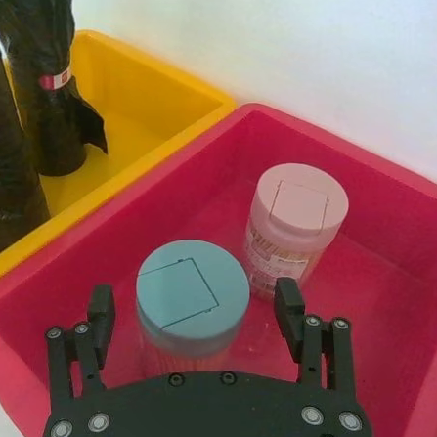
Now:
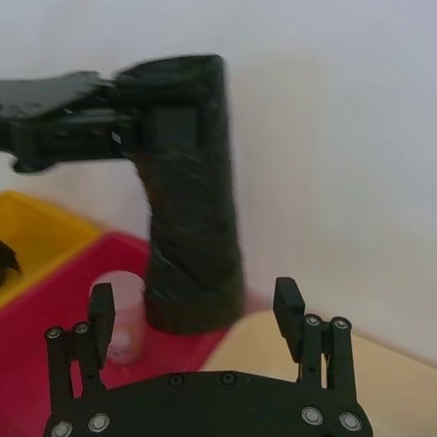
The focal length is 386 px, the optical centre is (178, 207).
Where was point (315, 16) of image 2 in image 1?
out of view
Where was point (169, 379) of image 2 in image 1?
on the gripper
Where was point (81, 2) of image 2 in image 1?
out of view
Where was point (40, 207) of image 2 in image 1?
[138, 57]
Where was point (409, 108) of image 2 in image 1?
out of view
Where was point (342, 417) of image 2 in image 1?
on the gripper
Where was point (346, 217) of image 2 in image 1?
out of view
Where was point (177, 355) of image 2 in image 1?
[354, 296]
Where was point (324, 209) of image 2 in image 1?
out of view
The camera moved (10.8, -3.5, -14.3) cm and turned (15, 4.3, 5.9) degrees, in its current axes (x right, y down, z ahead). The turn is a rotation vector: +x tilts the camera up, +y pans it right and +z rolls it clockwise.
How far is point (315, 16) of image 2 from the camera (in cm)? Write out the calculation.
In image 1: out of view, so can't triangulate
Depth by eye ≈ 23.8 cm
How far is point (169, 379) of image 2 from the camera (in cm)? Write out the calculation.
In image 1: it moves with the camera, so can't triangulate
Depth by eye ≈ 10.9 cm
